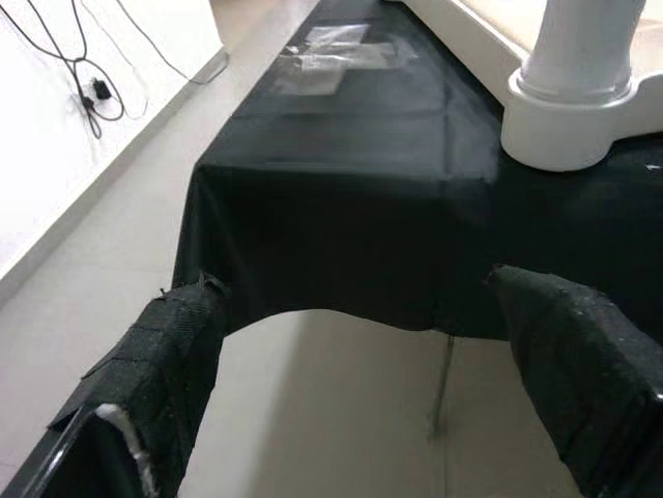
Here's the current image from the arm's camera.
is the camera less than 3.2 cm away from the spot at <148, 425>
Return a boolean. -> false
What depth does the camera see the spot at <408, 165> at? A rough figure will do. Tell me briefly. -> 28 cm or so.
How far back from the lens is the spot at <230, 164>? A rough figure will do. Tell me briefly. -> The camera is 30 cm from the spot at <230, 164>.
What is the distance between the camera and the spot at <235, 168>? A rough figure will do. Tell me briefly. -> It's about 30 cm away.
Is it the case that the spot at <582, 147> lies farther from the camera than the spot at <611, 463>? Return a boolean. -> true
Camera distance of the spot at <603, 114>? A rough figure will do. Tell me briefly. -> 23 cm or so.
